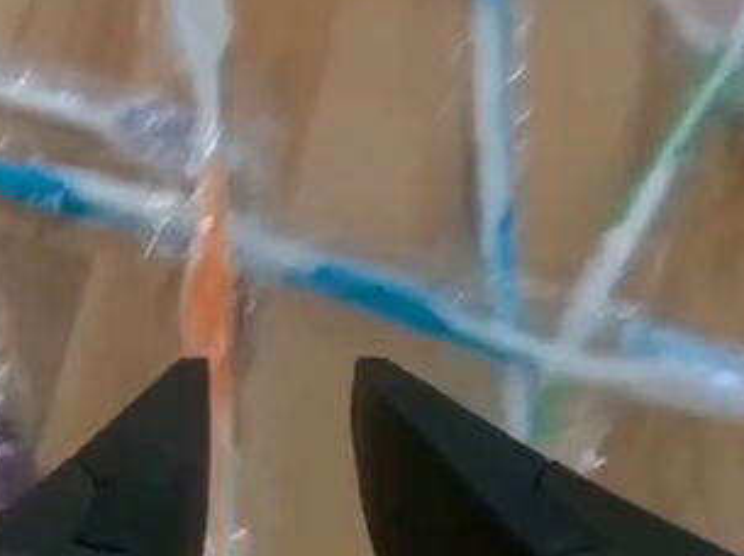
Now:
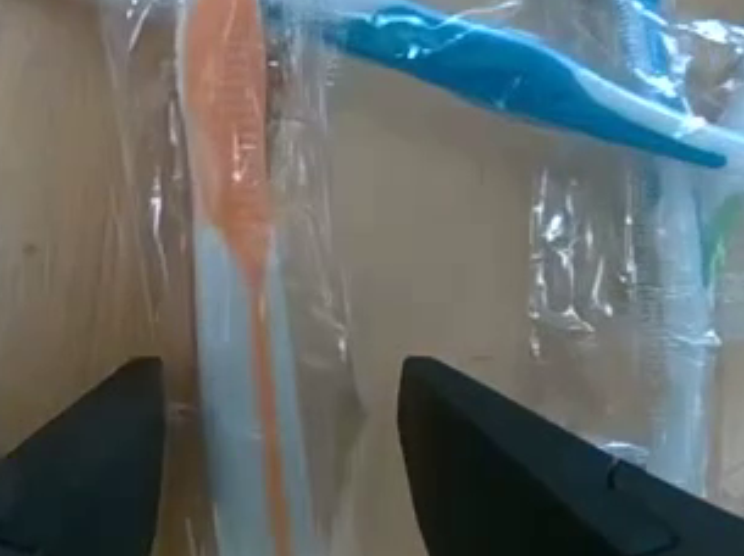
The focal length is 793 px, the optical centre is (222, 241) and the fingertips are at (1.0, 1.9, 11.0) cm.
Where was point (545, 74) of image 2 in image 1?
[425, 306]
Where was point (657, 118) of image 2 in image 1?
[501, 334]
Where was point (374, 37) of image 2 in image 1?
[314, 282]
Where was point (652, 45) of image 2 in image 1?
[502, 286]
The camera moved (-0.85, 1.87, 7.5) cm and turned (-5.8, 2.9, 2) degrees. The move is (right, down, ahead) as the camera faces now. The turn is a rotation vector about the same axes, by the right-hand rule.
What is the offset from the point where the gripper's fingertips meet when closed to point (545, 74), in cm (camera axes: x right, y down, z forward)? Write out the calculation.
In image 1: (425, 306)
Lens distortion: small
Corrected for the turn = (425, 306) rotated by (5.8, -2.9, -2) degrees = (383, 219)
Shift in x = 383 - 545 = -162 px
Pixels from centre = 383 - 222 = 161 px
Depth = (focal length * move right - pixels from centre * move ahead) / shift = (793 * (-0.85) - 161 * 7.5) / (-162) = (-674.05 - 1207.5) / (-162) = -1881.55 / (-162) = 11.6 cm
Right of the camera = (x - centre x) * depth / focal length = (545 - 222) * 11.6 / 793 = 4.7 cm
Down from the camera = (y - centre y) * depth / focal length = (74 - 241) * 11.6 / 793 = -2.4 cm
From the fingertips = (right, down, depth) - fingertips = (4.7, -2.4, 11.6) - (1.0, 1.9, 11.0) = (3.7, -4.3, 0.6) cm
Would the fingertips close on that exact spot? no
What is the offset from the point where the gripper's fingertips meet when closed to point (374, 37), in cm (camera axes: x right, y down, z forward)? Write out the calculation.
In image 1: (314, 282)
Lens distortion: small
Corrected for the turn = (314, 282) rotated by (5.8, -2.9, -2) degrees = (273, 199)
Shift in y = 199 - 37 = 162 px
Pixels from centre = 199 - 241 = -42 px
Depth = (focal length * move down - pixels from centre * move ahead) / shift = (793 * 1.87 - (-42) * 7.5) / 162 = (1482.91 - (-315)) / 162 = 1797.91 / 162 = 11.1 cm
Right of the camera = (x - centre x) * depth / focal length = (374 - 222) * 11.1 / 793 = 2.1 cm
Down from the camera = (y - centre y) * depth / focal length = (37 - 241) * 11.1 / 793 = -2.9 cm
From the fingertips = (right, down, depth) - fingertips = (2.1, -2.9, 11.1) - (1.0, 1.9, 11.0) = (1.1, -4.8, 0.1) cm
Would the fingertips close on that exact spot? no
